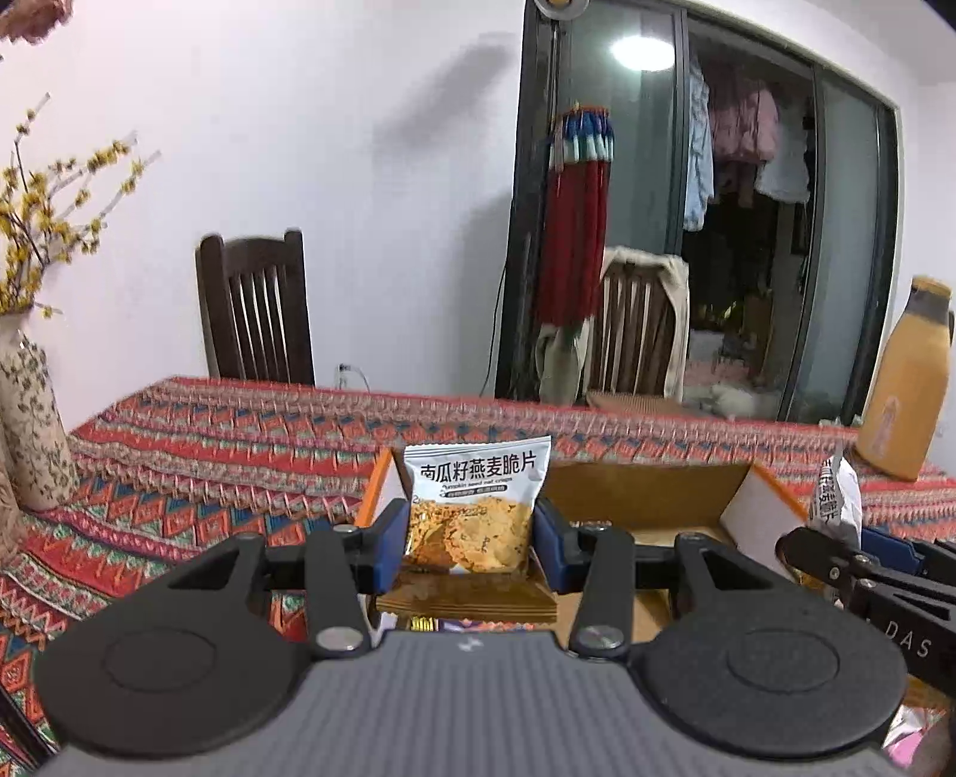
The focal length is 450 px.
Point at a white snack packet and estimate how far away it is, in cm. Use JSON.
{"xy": [472, 495], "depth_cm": 13.7}
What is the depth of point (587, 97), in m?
1.620
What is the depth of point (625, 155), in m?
1.715
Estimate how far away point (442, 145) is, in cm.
159.8
